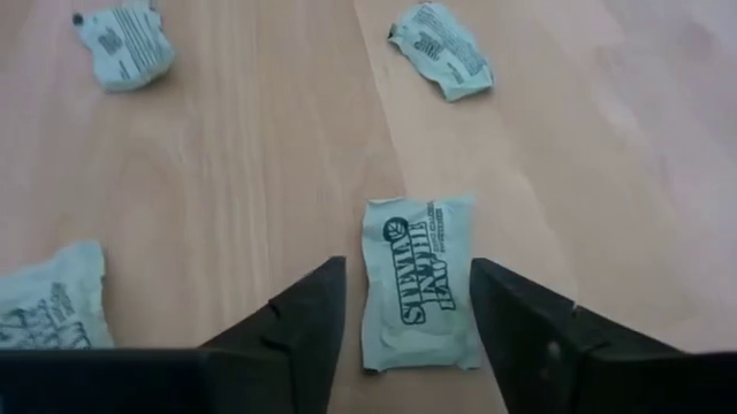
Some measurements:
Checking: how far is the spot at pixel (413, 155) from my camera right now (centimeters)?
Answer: Roughly 14 cm from the viewpoint.
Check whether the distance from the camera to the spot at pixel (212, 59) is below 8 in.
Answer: Yep
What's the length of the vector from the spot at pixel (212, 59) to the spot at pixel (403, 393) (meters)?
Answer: Somewhere around 0.14 m.
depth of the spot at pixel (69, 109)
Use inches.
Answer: I'd say 5 in.
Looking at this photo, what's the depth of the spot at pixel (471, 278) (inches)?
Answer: Around 4 in.
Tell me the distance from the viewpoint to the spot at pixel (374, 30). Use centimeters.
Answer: The camera is 17 cm from the spot at pixel (374, 30).
